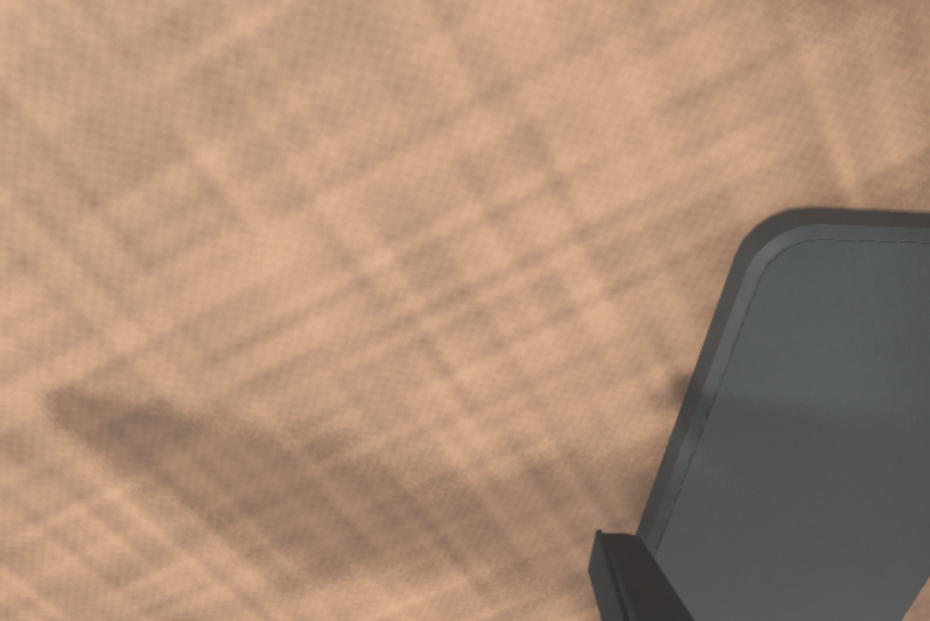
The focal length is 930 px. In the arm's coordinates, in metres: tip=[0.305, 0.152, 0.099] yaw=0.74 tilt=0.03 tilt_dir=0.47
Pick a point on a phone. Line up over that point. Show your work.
Phone: at (830, 422)
Spot straight below the gripper: (230, 348)
Error right in the image ≈ 0.113 m
Error up in the image ≈ -0.017 m
Image right, in the arm's axes = (cos(yaw), sin(yaw)) = (cos(0.74), sin(0.74)) = (0.738, 0.674)
Image up, in the arm's axes = (-sin(yaw), cos(yaw)) = (-0.674, 0.738)
Move = error right * image right + error up * image up = 0.113 * (0.738, 0.674) + (-0.017) * (-0.674, 0.738) = (0.095, 0.064) m
New position = tip + move = (0.305, 0.152) + (0.095, 0.064) = (0.400, 0.216) m
Length of the move = sqrt(0.095^2 + 0.064^2) = 0.115 m
Lined up before the move (within 0.02 m)? 0.115 >= 0.02, so no
